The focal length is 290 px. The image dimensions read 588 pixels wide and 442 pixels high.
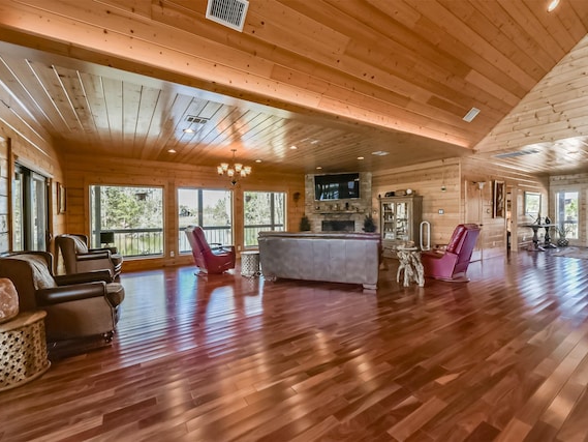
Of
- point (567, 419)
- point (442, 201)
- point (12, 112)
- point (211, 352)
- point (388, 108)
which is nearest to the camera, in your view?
point (567, 419)

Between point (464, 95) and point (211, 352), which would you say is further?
point (464, 95)

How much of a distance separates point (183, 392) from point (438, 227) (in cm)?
702

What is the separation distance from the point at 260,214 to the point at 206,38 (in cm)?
671

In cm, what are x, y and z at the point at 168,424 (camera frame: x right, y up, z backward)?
(-76, -124, -172)

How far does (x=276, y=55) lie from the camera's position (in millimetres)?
2989

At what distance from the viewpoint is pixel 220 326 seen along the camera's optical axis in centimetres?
325

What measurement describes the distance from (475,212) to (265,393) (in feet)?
23.8

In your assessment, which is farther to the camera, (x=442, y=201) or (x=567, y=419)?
(x=442, y=201)

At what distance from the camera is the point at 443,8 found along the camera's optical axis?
2986mm

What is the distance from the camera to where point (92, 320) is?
2752mm

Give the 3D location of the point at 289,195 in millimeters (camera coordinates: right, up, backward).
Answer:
(-138, 845, -9359)

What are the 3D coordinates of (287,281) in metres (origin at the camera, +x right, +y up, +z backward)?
(-0.12, -1.16, -5.49)

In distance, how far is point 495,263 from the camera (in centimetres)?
713

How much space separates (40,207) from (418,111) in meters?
6.31

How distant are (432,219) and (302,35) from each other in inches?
239

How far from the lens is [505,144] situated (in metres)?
5.86

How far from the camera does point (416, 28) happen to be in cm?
313

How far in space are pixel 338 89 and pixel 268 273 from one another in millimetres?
3437

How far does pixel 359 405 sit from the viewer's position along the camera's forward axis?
190cm

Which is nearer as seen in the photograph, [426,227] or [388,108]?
[388,108]

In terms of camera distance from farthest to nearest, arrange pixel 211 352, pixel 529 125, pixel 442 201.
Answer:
pixel 442 201
pixel 529 125
pixel 211 352

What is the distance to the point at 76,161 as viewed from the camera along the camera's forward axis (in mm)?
6279
